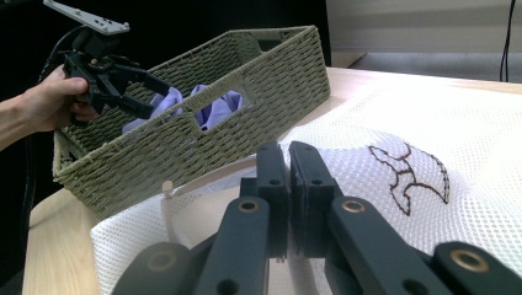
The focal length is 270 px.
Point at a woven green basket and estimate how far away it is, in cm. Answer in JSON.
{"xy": [113, 167], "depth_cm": 28.7}
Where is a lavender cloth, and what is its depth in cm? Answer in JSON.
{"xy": [214, 113], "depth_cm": 38.9}
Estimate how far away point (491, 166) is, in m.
0.244
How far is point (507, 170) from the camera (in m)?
0.236
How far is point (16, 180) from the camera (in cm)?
90.0
